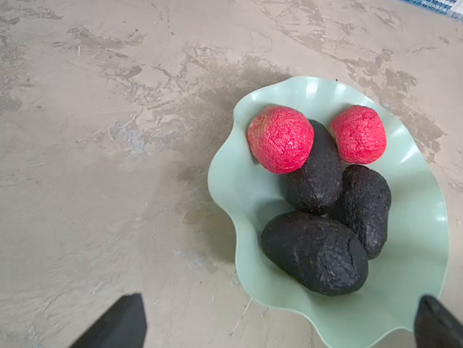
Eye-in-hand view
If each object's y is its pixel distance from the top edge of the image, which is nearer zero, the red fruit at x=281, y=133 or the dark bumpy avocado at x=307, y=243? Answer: the red fruit
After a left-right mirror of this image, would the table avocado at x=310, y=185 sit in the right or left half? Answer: left
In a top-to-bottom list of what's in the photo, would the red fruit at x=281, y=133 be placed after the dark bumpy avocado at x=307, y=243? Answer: no
